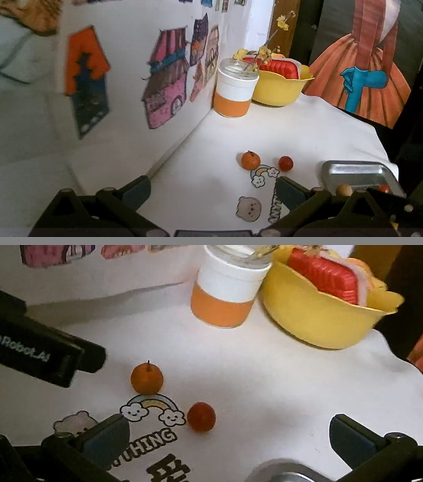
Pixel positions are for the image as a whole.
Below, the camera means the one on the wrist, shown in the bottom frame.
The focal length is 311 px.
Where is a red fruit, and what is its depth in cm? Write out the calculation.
Position in the image: (201, 416)
Opposite edges: (201, 402), (201, 433)
Apparent span = 433 − 402 = 31 px
Real span ≈ 2.7 cm
Distance = focal length × real span / apparent span = 311 × 2.7 / 31 = 27.1 cm
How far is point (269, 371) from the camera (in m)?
0.36
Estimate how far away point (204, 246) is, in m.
0.35
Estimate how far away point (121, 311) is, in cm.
35.0
